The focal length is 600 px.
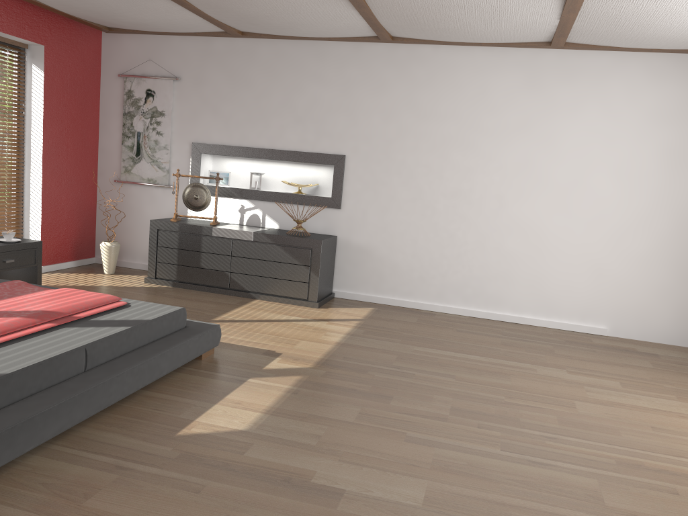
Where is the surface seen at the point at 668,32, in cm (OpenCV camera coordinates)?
(217, -150, 397)

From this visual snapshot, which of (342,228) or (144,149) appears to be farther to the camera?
(144,149)

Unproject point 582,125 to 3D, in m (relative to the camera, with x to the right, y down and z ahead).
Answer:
(2.04, -1.13, 5.09)

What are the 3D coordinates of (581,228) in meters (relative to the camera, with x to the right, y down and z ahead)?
(2.07, -0.25, 5.18)

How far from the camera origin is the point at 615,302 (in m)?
5.18

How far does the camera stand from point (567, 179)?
203 inches

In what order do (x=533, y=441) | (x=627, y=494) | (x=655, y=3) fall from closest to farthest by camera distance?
(x=627, y=494) → (x=533, y=441) → (x=655, y=3)

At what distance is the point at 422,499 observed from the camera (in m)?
2.27

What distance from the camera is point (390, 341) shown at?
14.5 ft

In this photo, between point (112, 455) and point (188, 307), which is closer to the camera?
point (112, 455)

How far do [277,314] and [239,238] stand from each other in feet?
2.89

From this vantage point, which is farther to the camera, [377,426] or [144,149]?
[144,149]

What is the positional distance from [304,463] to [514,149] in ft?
12.2

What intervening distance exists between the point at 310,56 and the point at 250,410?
3774 mm

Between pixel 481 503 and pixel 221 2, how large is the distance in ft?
12.4

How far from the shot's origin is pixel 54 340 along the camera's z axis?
9.11 feet

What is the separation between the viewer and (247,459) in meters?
2.45

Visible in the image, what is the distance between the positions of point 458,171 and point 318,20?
5.95ft

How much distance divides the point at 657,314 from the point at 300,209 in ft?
10.9

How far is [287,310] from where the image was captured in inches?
201

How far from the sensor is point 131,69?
6.10m

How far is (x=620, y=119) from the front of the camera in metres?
5.01

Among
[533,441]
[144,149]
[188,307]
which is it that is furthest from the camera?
[144,149]
